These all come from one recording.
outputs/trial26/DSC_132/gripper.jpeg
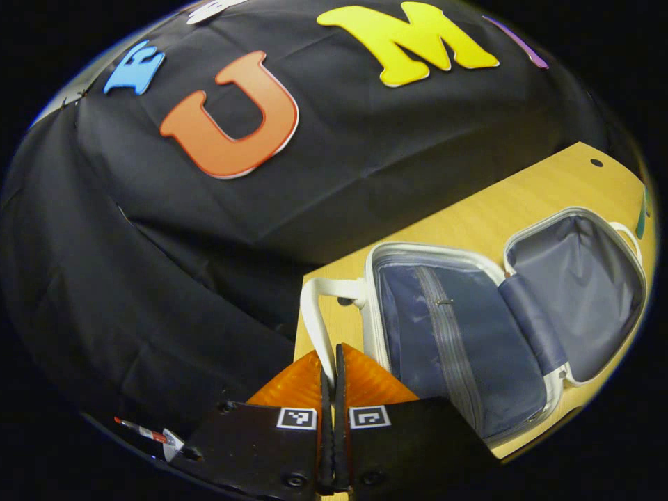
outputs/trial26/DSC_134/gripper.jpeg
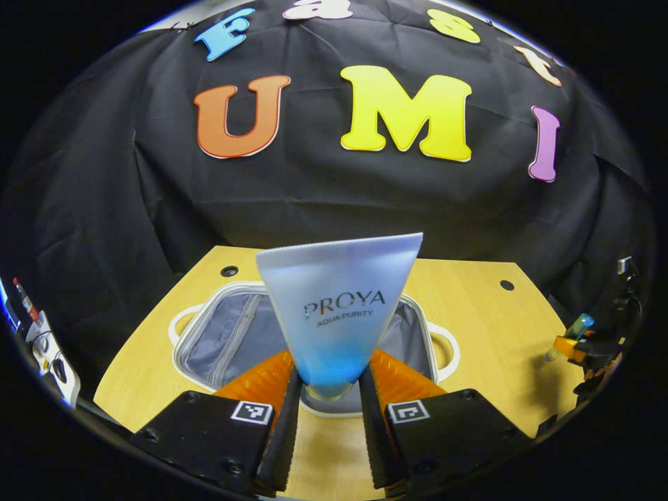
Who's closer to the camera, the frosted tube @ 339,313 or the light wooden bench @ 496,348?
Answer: frosted tube
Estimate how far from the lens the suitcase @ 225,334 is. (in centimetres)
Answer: 33.6
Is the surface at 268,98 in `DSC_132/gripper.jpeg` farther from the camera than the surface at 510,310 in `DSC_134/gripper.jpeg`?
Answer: no
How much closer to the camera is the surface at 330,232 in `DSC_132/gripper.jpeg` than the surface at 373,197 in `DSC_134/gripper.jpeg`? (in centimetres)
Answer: 7.4
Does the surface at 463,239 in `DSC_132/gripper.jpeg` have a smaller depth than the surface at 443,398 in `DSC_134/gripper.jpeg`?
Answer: no
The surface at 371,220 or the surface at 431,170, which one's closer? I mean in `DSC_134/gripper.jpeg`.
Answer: surface at 431,170
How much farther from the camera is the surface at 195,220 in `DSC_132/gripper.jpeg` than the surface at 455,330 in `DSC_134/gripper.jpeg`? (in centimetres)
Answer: 7.8
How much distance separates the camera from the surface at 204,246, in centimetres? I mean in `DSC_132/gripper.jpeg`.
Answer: 50.9
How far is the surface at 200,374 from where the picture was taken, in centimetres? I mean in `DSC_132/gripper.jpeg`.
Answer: 43.9
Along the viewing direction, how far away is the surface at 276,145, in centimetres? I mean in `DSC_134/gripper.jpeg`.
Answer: 52.3
